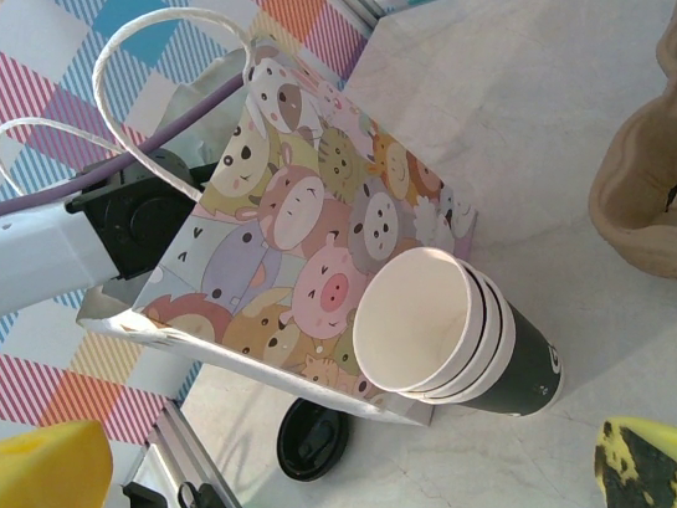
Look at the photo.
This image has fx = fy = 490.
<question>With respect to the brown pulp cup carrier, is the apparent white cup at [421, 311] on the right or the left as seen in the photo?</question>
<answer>left</answer>
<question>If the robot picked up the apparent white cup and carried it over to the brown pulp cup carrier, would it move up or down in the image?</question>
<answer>up</answer>
